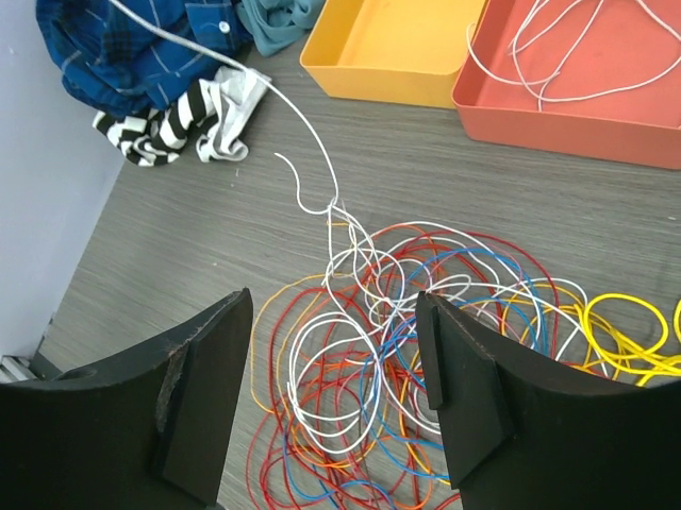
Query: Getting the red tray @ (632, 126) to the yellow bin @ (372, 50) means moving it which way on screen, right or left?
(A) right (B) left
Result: (B) left
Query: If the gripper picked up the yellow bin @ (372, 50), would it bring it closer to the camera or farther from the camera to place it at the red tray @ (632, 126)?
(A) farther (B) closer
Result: (B) closer
